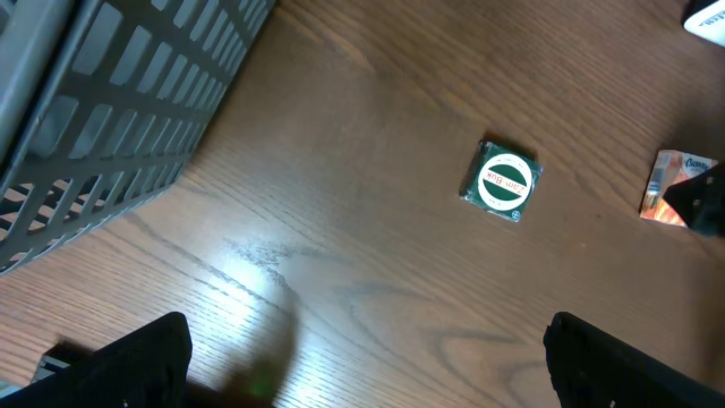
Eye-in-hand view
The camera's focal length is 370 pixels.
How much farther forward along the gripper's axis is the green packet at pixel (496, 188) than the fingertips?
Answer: Approx. 26.3 centimetres.
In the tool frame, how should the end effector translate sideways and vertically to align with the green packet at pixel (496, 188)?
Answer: Move 13.0 centimetres to the right and 7.3 centimetres down.
